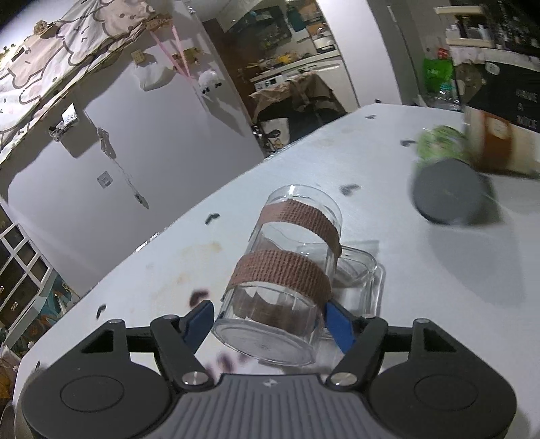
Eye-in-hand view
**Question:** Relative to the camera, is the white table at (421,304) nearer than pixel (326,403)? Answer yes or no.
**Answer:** no

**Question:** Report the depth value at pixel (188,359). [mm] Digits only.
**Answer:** 69

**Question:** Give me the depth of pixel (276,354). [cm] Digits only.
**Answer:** 14

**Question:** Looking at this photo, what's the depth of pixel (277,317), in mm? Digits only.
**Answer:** 123

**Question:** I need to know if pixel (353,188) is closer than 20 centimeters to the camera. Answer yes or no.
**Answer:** no

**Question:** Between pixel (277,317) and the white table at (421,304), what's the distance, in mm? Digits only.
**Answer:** 118

